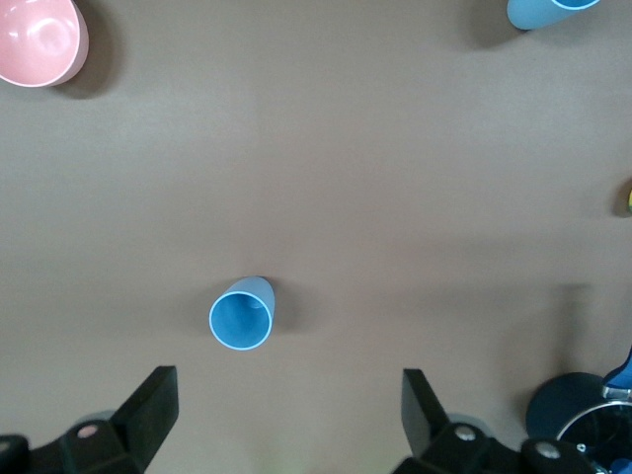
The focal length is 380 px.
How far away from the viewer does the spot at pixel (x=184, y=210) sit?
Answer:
approx. 21.7 inches
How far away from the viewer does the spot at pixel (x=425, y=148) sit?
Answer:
approx. 20.9 inches
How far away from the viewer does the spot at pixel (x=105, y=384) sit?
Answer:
approx. 24.0 inches
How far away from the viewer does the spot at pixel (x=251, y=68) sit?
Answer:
approx. 20.1 inches
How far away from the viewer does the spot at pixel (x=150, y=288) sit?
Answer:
approx. 22.7 inches
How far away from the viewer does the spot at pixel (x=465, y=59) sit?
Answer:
approx. 20.0 inches
